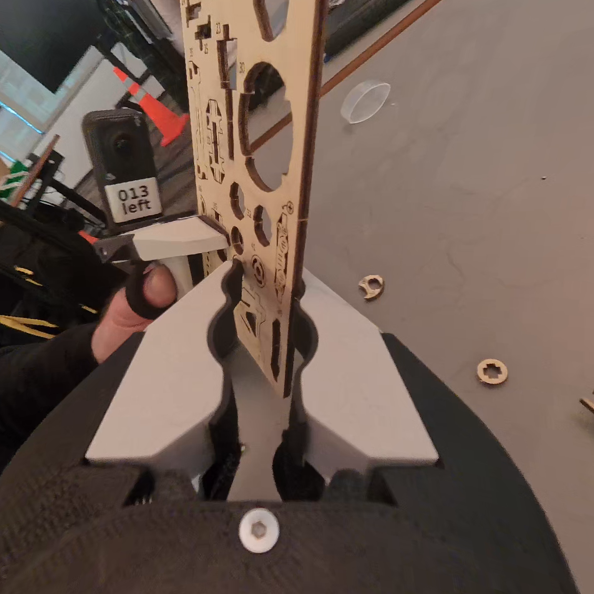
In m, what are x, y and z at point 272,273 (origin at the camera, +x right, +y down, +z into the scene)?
(-0.011, -0.009, 0.126)

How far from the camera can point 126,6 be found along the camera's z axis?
1255mm

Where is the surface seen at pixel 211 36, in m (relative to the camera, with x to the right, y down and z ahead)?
(-0.032, -0.094, 0.119)

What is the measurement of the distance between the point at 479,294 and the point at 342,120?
0.813 ft

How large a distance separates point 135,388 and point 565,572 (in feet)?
0.264

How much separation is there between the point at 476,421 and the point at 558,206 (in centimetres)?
17.3

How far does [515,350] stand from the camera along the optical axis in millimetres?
173

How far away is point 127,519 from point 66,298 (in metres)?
1.321

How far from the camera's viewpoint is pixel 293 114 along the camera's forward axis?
3.61 inches

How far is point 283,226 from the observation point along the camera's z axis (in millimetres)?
112

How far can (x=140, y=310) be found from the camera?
20.0 cm

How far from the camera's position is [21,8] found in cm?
248.0

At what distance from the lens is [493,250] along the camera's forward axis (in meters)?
0.203

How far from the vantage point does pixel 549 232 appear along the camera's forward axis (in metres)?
0.192

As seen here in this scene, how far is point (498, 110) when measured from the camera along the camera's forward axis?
249 millimetres

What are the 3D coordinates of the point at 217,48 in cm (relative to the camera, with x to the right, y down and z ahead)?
(-2.9, -8.9, 11.8)

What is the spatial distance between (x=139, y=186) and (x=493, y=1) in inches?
13.34

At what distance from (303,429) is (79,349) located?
0.930 feet
